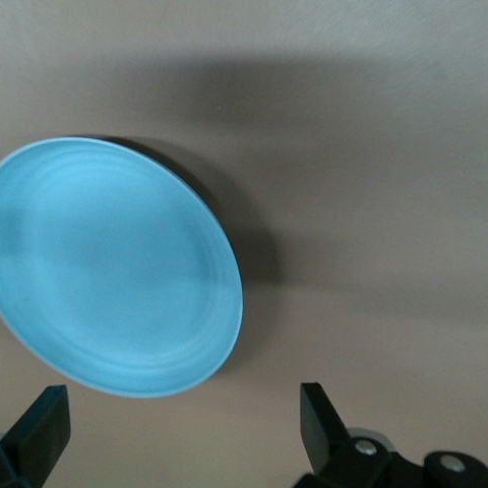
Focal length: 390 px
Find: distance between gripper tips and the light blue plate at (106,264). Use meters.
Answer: 0.150 meters
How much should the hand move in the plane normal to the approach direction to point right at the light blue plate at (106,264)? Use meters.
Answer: left by 0.066 meters; up by 0.031 meters
